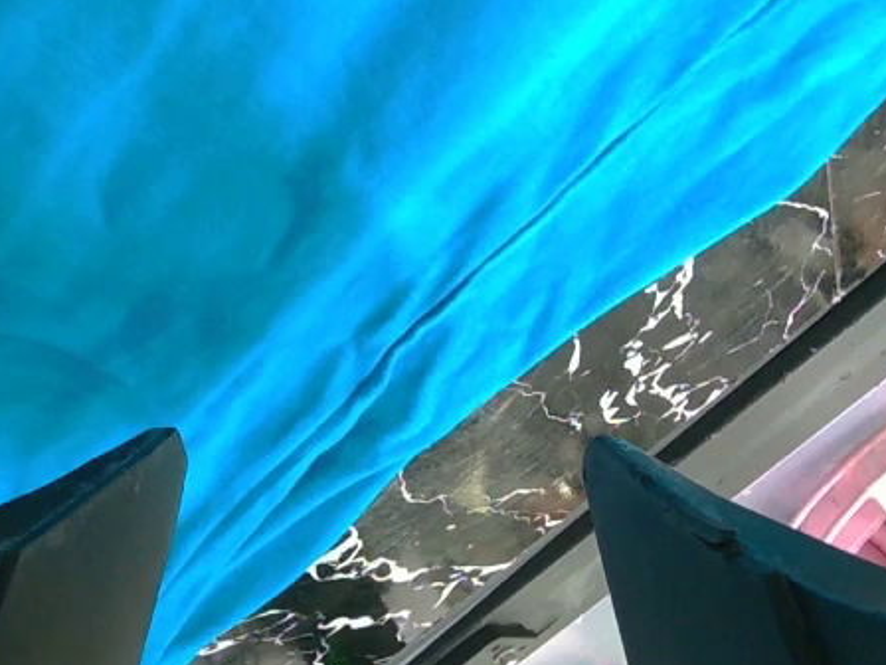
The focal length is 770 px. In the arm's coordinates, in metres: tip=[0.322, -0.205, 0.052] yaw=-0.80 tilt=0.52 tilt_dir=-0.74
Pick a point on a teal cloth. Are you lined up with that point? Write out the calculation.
Teal cloth: pixel (260, 161)
Where the gripper would land: (312, 346)
Gap right in the image ≈ -0.006 m
Gap up in the image ≈ 0.049 m
Image right, in the arm's axes = (cos(yaw), sin(yaw)) = (cos(-0.80), sin(-0.80)) = (0.697, -0.717)
Image up, in the arm's axes = (-sin(yaw), cos(yaw)) = (0.717, 0.697)
Move = gap right × image right + gap up × image up = -0.006 × (0.697, -0.717) + 0.049 × (0.717, 0.697) = (0.031, 0.038) m
Goal = tip + move = (0.322, -0.205) + (0.031, 0.038) = (0.353, -0.167) m
Distance to move = √(0.031² + 0.038²) = 0.049 m
Lined up (within 0.02 m)? 0.049 ≥ 0.02, so no
